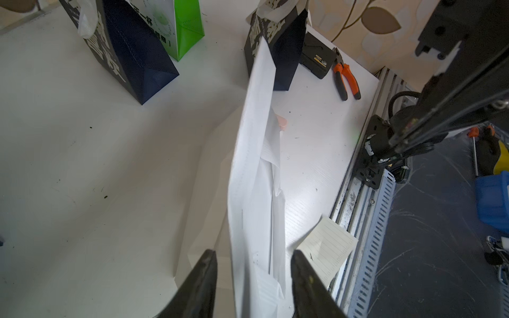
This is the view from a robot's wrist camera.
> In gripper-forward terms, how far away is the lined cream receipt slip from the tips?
18.4cm
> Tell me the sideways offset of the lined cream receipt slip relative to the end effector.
right by 15.3cm
